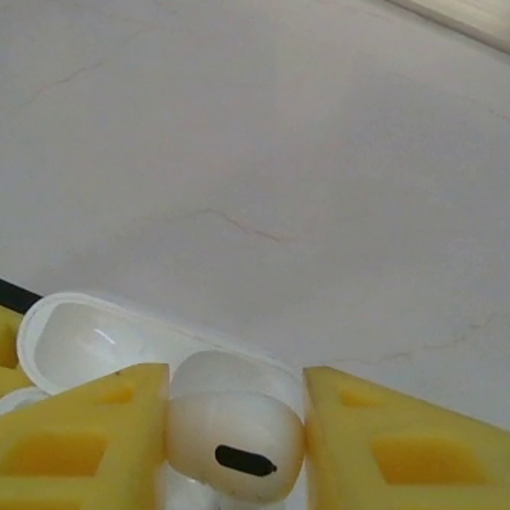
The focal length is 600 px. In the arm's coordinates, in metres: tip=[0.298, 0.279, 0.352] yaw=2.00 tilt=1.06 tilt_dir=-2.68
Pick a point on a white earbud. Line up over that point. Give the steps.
White earbud: pixel (228, 440)
Spot straight below the gripper: (237, 394)
Offset right in the image ≈ -0.001 m
Offset up in the image ≈ -0.009 m
Image right, in the arm's axes = (cos(yaw), sin(yaw)) = (cos(2.00), sin(2.00)) = (-0.416, 0.909)
Image up, in the arm's axes = (-sin(yaw), cos(yaw)) = (-0.909, -0.416)
Move = offset right × image right + offset up × image up = -0.001 × (-0.416, 0.909) + (-0.009) × (-0.909, -0.416) = (0.009, 0.003) m
Goal = tip + move = (0.298, 0.279) + (0.009, 0.003) = (0.307, 0.282) m
Distance to move = √(0.009² + 0.003²) = 0.009 m
Lined up before the move (within 0.02 m)? 0.009 < 0.02, so yes
